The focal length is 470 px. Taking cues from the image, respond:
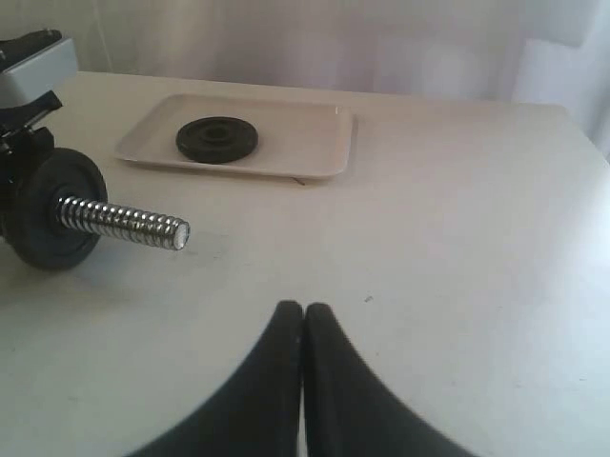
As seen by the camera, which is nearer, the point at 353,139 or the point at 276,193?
the point at 276,193

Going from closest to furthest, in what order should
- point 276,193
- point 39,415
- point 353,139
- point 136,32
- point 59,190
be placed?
point 39,415 → point 59,190 → point 276,193 → point 353,139 → point 136,32

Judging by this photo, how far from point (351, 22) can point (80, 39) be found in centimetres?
43.2

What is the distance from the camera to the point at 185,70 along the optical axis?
0.754 m

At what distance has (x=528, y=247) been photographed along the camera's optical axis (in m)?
0.393

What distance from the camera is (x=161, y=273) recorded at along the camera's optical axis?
0.366 metres

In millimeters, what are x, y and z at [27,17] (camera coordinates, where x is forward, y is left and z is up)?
(748, 437, 298)

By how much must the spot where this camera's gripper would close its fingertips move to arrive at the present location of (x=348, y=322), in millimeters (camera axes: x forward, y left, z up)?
(205, -31, -48)

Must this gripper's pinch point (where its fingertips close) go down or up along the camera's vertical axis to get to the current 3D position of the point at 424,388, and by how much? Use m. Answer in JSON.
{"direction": "down", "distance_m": 0.077}

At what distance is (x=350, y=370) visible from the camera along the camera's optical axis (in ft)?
0.275

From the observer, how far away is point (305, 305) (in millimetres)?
338

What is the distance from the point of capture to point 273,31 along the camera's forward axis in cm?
69.5

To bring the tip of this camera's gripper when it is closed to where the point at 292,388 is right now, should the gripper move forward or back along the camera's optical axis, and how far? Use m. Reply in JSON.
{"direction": "back", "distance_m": 0.042}

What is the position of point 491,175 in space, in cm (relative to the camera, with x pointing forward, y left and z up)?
(49.0, -19.5, 3.2)

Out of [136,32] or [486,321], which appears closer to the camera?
[486,321]

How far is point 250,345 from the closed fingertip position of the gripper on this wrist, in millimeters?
201

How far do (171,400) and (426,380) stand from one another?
15.3 centimetres

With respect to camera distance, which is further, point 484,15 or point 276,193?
point 484,15

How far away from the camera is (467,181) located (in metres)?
0.480

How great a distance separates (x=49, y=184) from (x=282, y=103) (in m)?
0.380

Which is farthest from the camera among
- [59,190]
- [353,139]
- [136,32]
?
[136,32]

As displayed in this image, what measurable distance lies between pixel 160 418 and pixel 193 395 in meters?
0.021

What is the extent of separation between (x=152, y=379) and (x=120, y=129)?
0.382 m

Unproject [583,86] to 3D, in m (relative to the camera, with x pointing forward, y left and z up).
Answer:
(0.658, -0.389, 0.167)

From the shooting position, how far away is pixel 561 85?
66.4cm

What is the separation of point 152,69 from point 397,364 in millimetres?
641

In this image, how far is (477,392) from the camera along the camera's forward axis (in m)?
0.280
